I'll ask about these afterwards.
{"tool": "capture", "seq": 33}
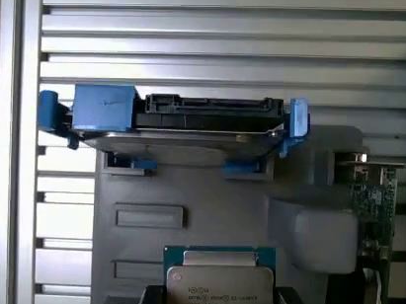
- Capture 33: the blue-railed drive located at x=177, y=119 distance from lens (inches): 6.8
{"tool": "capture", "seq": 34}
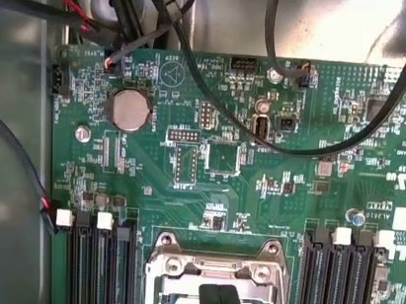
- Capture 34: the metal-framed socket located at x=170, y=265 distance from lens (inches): 7.7
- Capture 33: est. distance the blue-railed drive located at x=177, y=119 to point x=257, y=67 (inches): 7.1
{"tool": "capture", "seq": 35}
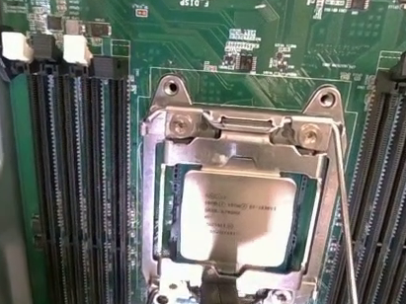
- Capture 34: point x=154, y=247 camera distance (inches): 8.0
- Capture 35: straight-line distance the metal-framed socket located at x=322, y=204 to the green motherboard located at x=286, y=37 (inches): 2.5
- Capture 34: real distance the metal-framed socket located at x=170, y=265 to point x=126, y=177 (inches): 2.0
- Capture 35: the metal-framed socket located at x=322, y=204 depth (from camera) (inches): 5.9
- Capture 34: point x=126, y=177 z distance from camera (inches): 7.9
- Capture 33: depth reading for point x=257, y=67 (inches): 13.2
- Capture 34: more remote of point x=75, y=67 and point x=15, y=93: point x=75, y=67
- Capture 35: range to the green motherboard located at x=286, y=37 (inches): 5.4
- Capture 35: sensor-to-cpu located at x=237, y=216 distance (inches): 5.9
